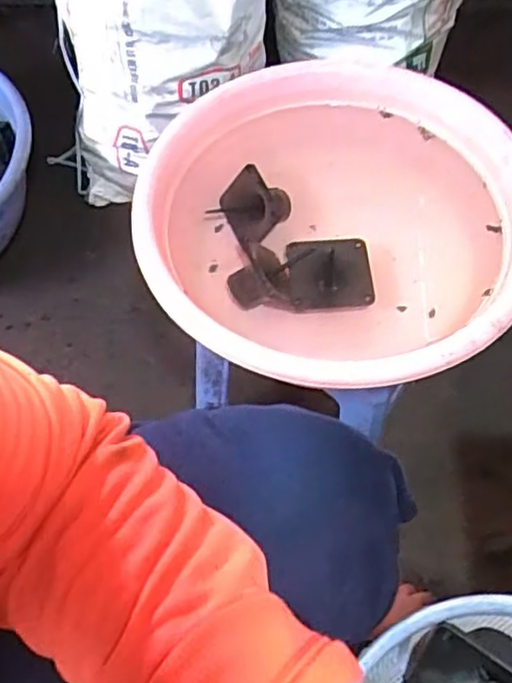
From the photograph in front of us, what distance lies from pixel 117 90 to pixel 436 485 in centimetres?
93.6

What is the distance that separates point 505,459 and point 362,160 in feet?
1.89

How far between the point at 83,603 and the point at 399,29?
1345mm

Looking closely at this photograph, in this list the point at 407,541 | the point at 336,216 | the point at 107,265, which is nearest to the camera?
the point at 336,216

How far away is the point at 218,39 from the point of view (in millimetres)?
1148

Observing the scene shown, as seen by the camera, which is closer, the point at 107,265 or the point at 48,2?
the point at 107,265

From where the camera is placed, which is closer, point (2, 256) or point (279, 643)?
point (279, 643)

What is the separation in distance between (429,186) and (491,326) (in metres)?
0.25

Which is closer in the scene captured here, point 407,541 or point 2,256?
point 407,541

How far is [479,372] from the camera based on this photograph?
56.63 inches

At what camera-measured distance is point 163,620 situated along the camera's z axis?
25.6 cm

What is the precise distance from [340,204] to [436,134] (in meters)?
0.15

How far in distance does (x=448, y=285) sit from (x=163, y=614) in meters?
0.56

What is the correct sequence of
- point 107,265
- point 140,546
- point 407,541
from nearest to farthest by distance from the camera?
point 140,546
point 407,541
point 107,265

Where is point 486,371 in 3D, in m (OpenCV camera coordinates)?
(0.514, 0.067, 1.436)

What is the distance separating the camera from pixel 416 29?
52.51 inches

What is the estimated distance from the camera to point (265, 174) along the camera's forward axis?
2.585 ft

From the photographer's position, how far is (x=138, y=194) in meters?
0.65

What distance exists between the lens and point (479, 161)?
0.75m

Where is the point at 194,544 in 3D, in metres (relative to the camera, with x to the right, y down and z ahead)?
(-0.026, 0.087, 0.280)

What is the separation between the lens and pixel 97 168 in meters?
1.39

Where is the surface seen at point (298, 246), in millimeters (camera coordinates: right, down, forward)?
(50, -110, 741)

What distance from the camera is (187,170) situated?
753 mm
